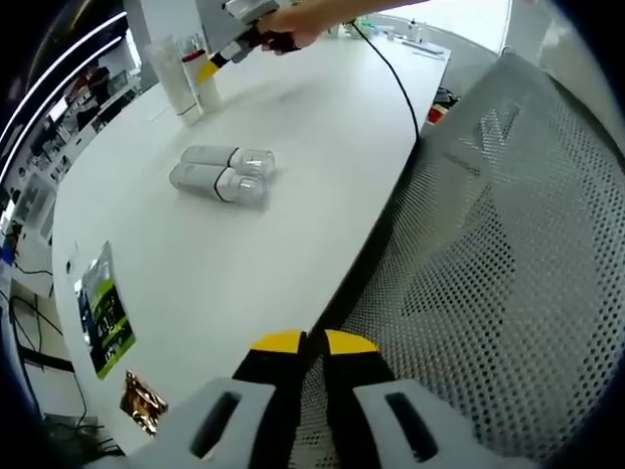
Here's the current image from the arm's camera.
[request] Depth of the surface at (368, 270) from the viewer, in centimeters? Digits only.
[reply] 17.5
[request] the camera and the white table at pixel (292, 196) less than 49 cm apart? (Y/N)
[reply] Y
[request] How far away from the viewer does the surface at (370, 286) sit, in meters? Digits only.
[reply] 0.170
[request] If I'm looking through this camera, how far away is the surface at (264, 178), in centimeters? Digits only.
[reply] 20.7
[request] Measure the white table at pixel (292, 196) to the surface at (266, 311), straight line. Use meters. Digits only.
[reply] 0.110
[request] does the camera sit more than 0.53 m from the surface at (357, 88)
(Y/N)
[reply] N
